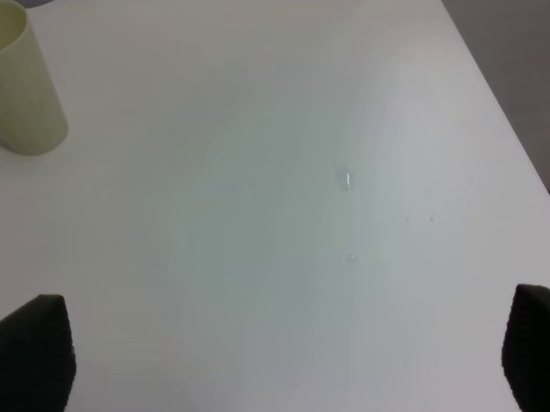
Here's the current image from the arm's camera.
> Is the spot at pixel (429, 351) less than 580 mm away from where the picture was taken? Return a boolean.
True
> Is the spot at pixel (384, 232) less than 500 mm away from where the picture was taken? Return a boolean.
True
> Is the spot at pixel (216, 314) less than 200 mm away from where the picture was taken? Return a boolean.
False
